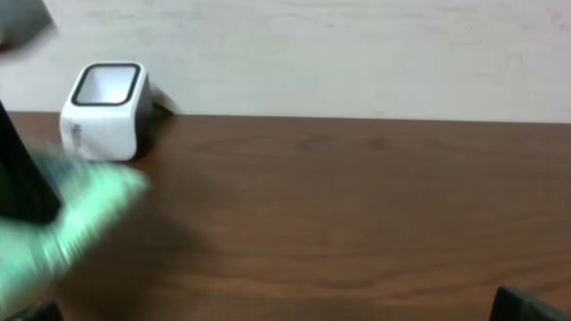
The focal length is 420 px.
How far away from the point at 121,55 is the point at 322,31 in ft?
0.909

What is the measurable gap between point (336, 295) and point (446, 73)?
1.260 ft

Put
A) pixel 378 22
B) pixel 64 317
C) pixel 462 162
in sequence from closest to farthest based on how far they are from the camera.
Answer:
pixel 64 317, pixel 462 162, pixel 378 22

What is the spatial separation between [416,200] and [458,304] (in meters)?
0.136

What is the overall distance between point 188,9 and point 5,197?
16.57 inches

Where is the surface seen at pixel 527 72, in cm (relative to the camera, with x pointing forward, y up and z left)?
(57.4, 11.6, -31.9)

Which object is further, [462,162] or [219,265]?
[462,162]

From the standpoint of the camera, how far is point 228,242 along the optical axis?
369mm

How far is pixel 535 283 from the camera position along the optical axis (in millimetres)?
328

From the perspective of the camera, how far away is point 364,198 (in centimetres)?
43.1

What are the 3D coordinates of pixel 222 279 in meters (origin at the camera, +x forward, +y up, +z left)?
(0.329, -0.094, 0.050)

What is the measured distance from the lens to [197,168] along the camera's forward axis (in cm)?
48.2

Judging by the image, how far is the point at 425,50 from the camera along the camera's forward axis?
0.565 m

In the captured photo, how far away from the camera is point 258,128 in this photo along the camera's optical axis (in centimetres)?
57.6

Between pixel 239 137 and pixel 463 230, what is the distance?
0.955 ft

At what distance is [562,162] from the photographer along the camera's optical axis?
0.503 metres

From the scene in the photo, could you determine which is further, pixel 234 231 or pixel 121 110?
pixel 121 110

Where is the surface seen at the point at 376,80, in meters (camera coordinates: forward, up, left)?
(0.586, 0.109, -0.123)

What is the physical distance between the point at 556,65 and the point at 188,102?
19.59 inches

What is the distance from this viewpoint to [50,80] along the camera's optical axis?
0.605 meters

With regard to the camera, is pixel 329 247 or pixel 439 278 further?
pixel 329 247

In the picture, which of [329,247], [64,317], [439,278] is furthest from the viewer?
[329,247]

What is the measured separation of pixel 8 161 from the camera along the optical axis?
0.189 metres
